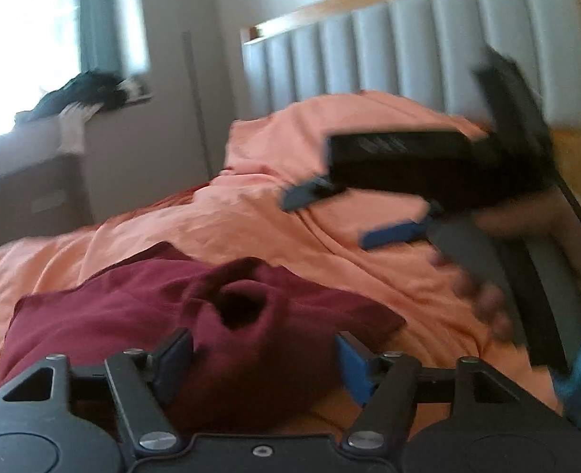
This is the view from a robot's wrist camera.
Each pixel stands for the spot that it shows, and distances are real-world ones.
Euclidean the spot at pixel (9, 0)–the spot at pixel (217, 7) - 1.6 m.
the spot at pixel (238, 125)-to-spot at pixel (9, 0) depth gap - 0.5 m.
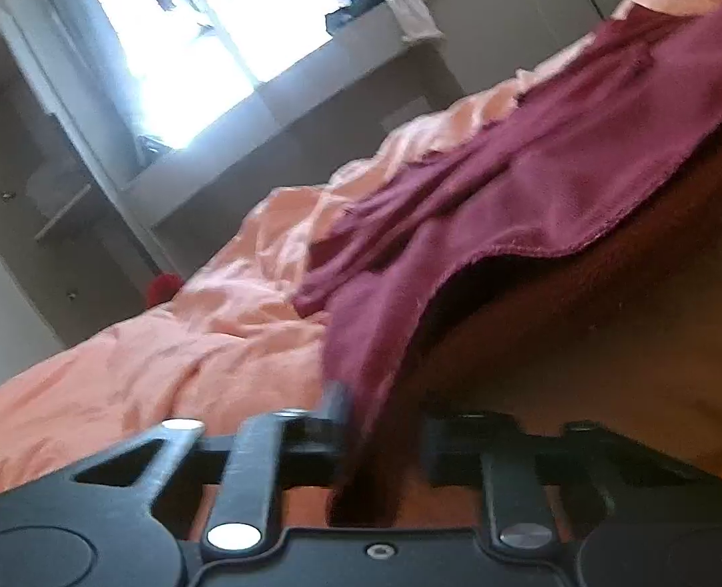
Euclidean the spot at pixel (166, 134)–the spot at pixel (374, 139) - 1.0 m.
